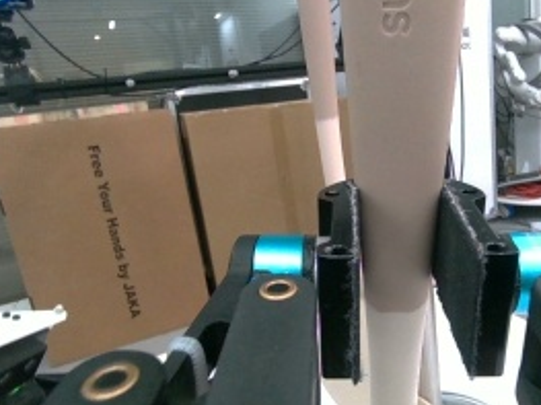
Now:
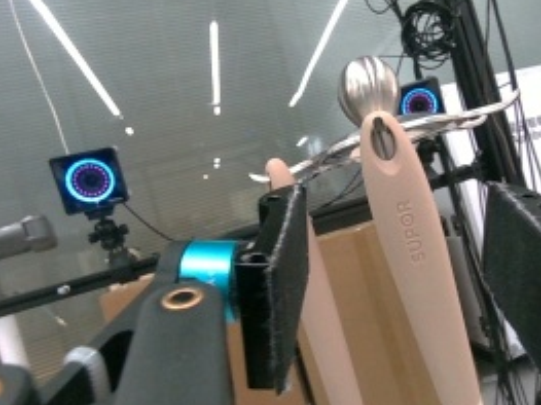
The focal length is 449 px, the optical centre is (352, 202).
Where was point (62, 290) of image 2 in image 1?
out of view
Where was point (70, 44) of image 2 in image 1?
out of view
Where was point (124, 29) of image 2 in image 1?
out of view
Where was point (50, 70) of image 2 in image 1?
out of view
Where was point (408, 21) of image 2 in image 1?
out of view
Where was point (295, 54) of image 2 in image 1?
out of view
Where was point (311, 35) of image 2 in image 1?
out of view
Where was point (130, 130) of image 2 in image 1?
out of view
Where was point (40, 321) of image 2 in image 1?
out of view
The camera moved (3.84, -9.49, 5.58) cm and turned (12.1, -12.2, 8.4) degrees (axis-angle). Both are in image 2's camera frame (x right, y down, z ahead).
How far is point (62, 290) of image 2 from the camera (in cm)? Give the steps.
Match in image 1: out of view, so can't triangulate
Depth ≈ 101.8 cm
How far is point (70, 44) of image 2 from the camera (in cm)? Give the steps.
Match in image 1: out of view, so can't triangulate
Depth ≈ 247.5 cm
